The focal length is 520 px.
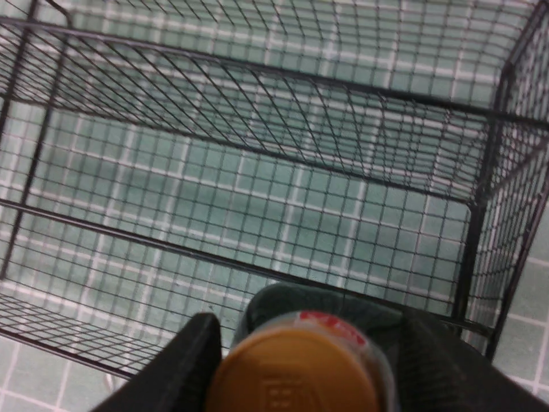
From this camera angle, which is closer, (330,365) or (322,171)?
(330,365)

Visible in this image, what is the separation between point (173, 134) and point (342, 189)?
0.150m

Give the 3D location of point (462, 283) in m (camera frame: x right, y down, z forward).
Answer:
(0.134, 0.055, 0.367)

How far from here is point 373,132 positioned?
0.401 meters

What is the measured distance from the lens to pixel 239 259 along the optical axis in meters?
0.408

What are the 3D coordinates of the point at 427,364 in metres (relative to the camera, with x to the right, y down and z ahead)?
(0.028, 0.029, 0.094)

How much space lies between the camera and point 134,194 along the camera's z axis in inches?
17.22

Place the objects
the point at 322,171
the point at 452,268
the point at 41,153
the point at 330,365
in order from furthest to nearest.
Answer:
the point at 41,153, the point at 322,171, the point at 452,268, the point at 330,365

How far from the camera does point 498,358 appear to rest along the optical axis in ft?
1.164

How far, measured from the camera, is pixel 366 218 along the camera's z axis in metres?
0.392

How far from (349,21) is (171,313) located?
27.4 centimetres

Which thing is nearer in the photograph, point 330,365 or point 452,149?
point 330,365

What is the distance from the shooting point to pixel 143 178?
17.21 inches

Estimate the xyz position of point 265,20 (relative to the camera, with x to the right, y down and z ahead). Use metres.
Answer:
(-0.007, -0.154, 0.434)

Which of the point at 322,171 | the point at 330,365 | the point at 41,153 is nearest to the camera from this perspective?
the point at 330,365

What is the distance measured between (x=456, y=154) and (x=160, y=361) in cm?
30.8

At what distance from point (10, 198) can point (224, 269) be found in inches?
8.14

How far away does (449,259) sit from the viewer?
371mm

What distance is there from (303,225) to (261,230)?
0.113ft

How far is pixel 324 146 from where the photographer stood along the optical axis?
406 millimetres

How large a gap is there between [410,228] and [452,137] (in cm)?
7.5

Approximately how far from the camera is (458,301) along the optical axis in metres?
0.365

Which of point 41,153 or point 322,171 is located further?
point 41,153
